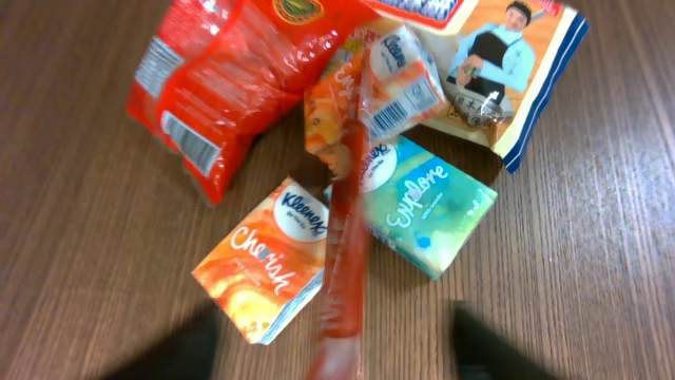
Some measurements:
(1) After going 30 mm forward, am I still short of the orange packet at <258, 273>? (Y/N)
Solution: Y.
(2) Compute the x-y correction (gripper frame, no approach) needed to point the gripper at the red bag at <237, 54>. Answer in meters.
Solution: 0.057 m to the left; 0.060 m up.
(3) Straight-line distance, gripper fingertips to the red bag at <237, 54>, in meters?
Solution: Approx. 0.164 m.
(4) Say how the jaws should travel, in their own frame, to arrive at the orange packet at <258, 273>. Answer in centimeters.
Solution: 3.8 cm to the left; 4.0 cm down; 6.8 cm forward.
